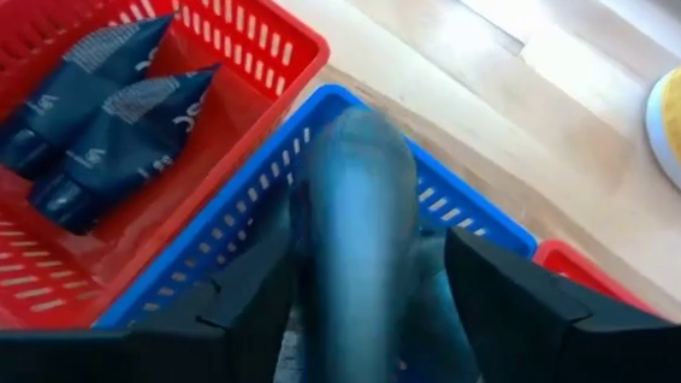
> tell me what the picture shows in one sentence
a gripper is over a blue basket with a blurry tube in front of it, next to a red basket holding two dark blue tubes on a light wooden surface.
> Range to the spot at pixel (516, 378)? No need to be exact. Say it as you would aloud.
Seven centimetres
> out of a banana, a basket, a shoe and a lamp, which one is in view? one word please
basket
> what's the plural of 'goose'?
it's geese
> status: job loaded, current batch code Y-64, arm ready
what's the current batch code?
it's Y-64
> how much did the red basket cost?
i can't tell its price from a photo.
